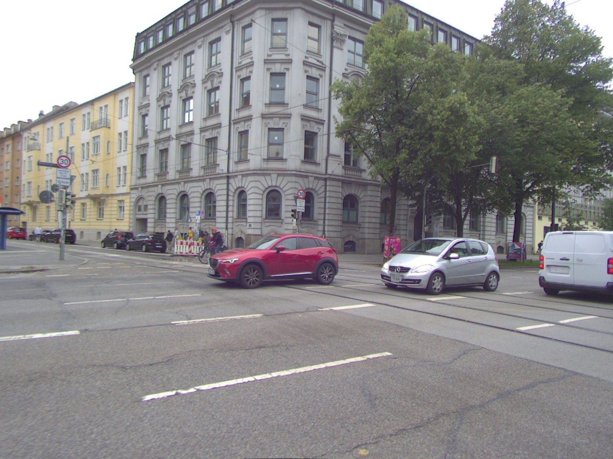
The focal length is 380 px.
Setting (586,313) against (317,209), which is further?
(317,209)

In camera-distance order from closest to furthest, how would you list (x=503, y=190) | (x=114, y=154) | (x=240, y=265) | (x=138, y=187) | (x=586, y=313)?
(x=586, y=313) → (x=240, y=265) → (x=503, y=190) → (x=138, y=187) → (x=114, y=154)

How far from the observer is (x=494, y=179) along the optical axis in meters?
31.4

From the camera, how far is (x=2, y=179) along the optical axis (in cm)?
6525

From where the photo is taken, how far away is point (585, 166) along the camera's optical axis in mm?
27160

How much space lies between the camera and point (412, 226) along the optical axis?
37.4 m

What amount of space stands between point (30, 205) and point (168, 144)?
37.5 meters

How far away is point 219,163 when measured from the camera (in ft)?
103

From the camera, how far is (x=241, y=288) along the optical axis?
9.58m

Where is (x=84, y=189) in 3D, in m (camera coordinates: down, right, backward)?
(-4.97, -28.80, -47.46)

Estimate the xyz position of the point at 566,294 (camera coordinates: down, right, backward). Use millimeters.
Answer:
(1714, 7088, -10689)

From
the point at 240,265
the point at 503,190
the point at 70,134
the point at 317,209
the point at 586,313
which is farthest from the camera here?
the point at 70,134

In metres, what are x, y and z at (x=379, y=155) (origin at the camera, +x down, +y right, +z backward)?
(-4.25, 4.28, -22.68)

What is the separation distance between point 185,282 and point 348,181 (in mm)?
23397

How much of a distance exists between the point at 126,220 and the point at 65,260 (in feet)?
89.8

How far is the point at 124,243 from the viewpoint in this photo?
2915 centimetres

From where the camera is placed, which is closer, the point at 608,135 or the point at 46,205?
the point at 608,135

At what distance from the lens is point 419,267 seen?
10770 millimetres

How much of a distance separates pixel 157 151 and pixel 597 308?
3748 centimetres

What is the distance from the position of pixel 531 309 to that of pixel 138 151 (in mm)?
40877

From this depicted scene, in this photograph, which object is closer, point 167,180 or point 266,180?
point 266,180

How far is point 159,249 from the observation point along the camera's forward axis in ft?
83.7

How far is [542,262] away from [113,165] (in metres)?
44.4
